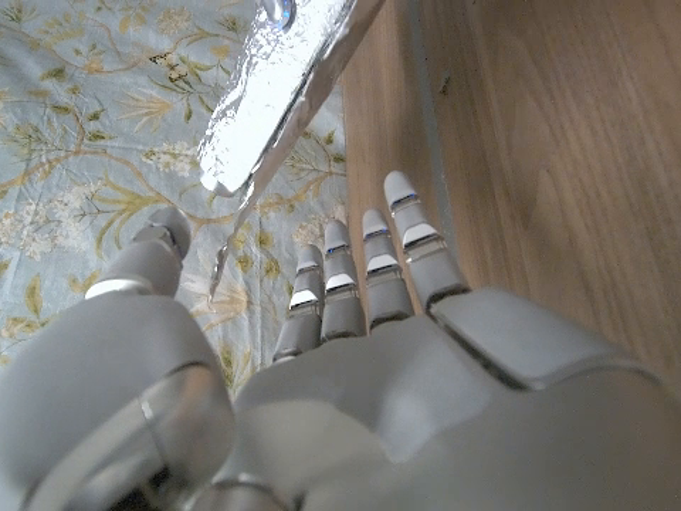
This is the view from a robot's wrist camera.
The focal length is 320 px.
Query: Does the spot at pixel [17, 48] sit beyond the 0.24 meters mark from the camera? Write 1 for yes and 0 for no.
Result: 1
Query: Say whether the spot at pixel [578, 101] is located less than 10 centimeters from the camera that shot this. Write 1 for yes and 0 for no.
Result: 0
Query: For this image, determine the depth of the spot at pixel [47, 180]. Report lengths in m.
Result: Depth: 0.427 meters.
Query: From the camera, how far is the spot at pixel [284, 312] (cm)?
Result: About 48.7 centimeters from the camera.
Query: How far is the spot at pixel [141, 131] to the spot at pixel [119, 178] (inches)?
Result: I get 4.1 inches.
